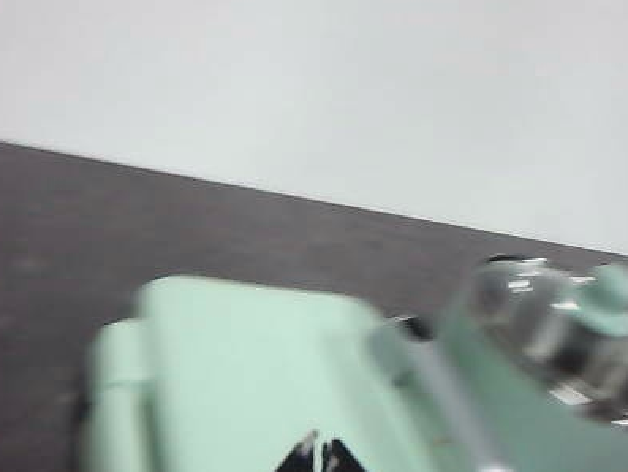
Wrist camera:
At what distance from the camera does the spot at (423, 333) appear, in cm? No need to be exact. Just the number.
41
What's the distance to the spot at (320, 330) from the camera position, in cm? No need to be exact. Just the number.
45
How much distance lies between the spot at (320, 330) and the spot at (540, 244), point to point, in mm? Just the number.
610
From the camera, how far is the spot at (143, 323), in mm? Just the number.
403
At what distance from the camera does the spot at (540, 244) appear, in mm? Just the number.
975
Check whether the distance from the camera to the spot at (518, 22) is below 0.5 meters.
No.
